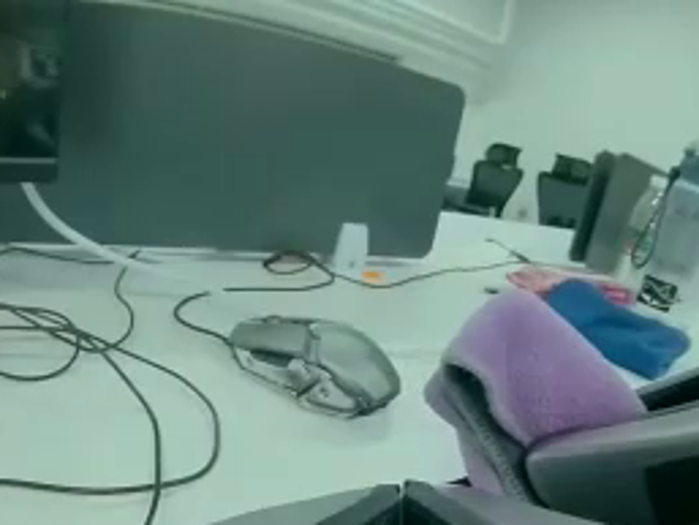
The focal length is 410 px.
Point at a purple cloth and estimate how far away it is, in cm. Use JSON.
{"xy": [518, 371], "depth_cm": 13.6}
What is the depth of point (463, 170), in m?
3.959
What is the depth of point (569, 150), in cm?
307.8
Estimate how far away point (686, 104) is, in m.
2.297
